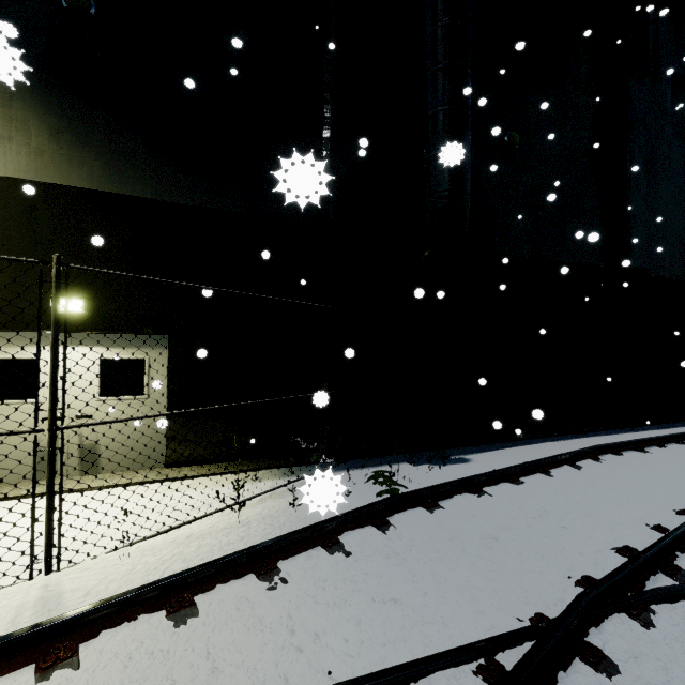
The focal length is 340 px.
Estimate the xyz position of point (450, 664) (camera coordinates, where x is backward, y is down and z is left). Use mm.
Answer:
(-2129, 1999, -669)

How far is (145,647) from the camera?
7.65 feet

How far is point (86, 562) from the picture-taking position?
3.43 metres

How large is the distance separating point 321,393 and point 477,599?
84.7 inches

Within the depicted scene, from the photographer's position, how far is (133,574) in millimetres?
3090

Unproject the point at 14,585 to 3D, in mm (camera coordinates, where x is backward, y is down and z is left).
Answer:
(-3062, 2177, 2933)

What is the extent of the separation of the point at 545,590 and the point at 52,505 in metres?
4.52

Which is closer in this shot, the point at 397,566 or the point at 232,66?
the point at 397,566

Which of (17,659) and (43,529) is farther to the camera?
(43,529)

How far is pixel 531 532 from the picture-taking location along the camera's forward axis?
3.86 meters

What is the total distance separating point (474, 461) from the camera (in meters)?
6.49

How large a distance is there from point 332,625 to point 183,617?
3.70ft

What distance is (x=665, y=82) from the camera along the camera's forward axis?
1259 centimetres

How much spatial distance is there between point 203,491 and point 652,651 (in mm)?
5386

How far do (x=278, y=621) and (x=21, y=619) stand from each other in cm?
195

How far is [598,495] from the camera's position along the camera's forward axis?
16.2 ft

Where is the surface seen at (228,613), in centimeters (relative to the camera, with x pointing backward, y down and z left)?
(-265, 210, 88)

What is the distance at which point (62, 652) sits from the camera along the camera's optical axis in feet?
7.37

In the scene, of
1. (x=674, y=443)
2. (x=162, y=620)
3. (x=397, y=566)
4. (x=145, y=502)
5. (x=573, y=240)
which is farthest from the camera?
(x=573, y=240)

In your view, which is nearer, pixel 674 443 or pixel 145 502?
pixel 145 502

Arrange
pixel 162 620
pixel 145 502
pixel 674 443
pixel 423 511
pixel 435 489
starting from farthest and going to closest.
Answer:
1. pixel 674 443
2. pixel 145 502
3. pixel 435 489
4. pixel 423 511
5. pixel 162 620

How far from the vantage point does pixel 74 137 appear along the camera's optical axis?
593 cm

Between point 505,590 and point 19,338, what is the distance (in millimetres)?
7582
